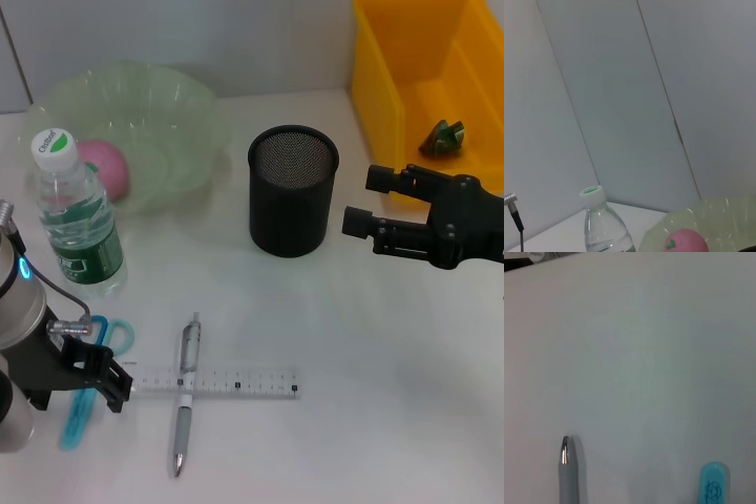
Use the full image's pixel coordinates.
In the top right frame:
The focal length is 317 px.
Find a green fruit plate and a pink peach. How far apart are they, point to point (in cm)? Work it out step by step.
Green fruit plate: pixel (728, 215), depth ≈ 52.1 cm
Pink peach: pixel (686, 243), depth ≈ 44.7 cm
Difference across the image ≈ 9.1 cm
Depth difference = 52.1 - 44.7 = 7.4 cm
Distance = √(difference across the image² + depth difference²) = √(9.1² + 7.4²) = 11.7 cm
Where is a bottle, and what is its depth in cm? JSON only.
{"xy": [602, 228], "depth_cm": 40.2}
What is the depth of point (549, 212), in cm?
86.9
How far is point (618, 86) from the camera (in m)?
0.70
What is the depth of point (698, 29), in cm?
48.9
